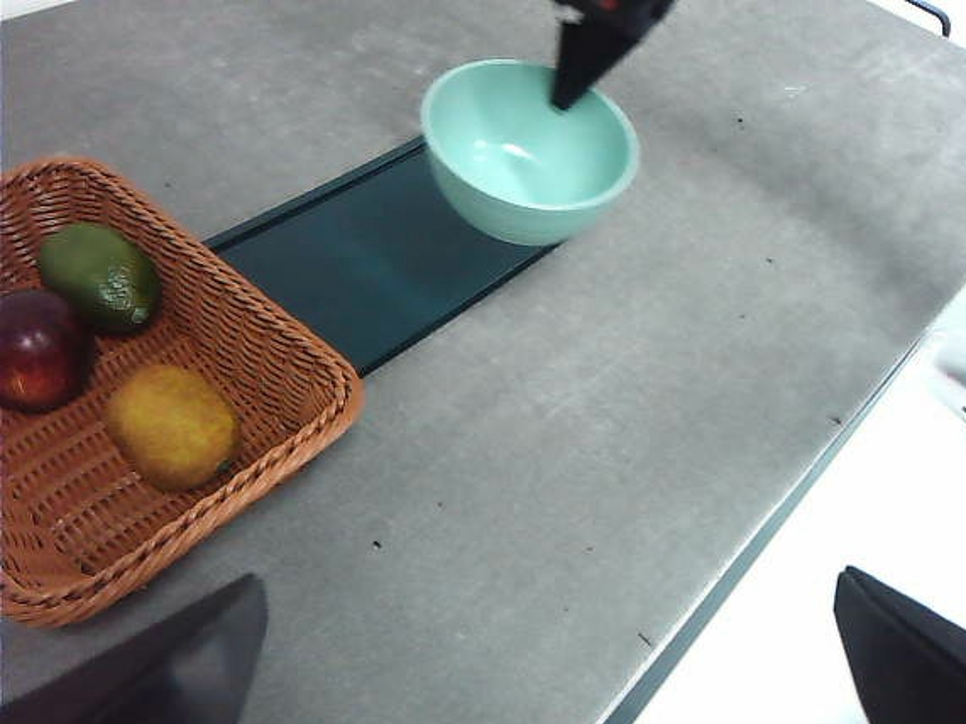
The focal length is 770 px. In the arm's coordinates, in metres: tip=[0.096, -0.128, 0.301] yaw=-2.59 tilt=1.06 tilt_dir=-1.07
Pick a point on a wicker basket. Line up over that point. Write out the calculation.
Wicker basket: at (88, 532)
Spot straight below the gripper: below the picture
Error right in the picture ≈ -0.225 m
Error up in the picture ≈ 0.155 m
Picture right, in the arm's axes = (cos(yaw), sin(yaw)) = (cos(-2.59), sin(-2.59)) = (-0.852, -0.524)
Picture up, in the arm's axes = (-sin(yaw), cos(yaw)) = (0.524, -0.852)
Move = error right × picture right + error up × picture up = -0.225 × (-0.852, -0.524) + 0.155 × (0.524, -0.852) = (0.273, -0.014) m
Target = tip + move = (0.096, -0.128) + (0.273, -0.014) = (0.369, -0.142) m
Length of the move = √(0.273² + (-0.014)²) = 0.273 m
Lined up to begin with (within 0.02 m)? 0.273 ≥ 0.02, so no
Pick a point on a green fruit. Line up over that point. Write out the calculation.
Green fruit: at (88, 263)
Spot straight below the gripper: below the picture
Error right in the picture ≈ -0.255 m
Error up in the picture ≈ 0.295 m
Picture right, in the arm's axes = (cos(yaw), sin(yaw)) = (cos(-2.59), sin(-2.59)) = (-0.852, -0.524)
Picture up, in the arm's axes = (-sin(yaw), cos(yaw)) = (0.524, -0.852)
Move = error right × picture right + error up × picture up = -0.255 × (-0.852, -0.524) + 0.295 × (0.524, -0.852) = (0.372, -0.118) m
Target = tip + move = (0.096, -0.128) + (0.372, -0.118) = (0.468, -0.246) m
Length of the move = √(0.372² + (-0.118)²) = 0.390 m
Lined up to begin with (within 0.02 m)? 0.390 ≥ 0.02, so no
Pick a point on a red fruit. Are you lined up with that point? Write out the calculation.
Red fruit: at (46, 347)
Spot straight below the gripper: below the picture
Error right in the picture ≈ -0.258 m
Error up in the picture ≈ 0.235 m
Picture right, in the arm's axes = (cos(yaw), sin(yaw)) = (cos(-2.59), sin(-2.59)) = (-0.852, -0.524)
Picture up, in the arm's axes = (-sin(yaw), cos(yaw)) = (0.524, -0.852)
Move = error right × picture right + error up × picture up = -0.258 × (-0.852, -0.524) + 0.235 × (0.524, -0.852) = (0.343, -0.065) m
Target = tip + move = (0.096, -0.128) + (0.343, -0.065) = (0.439, -0.193) m
Length of the move = √(0.343² + (-0.065)²) = 0.349 m
Lined up (within 0.02 m)? 0.349 ≥ 0.02, so no
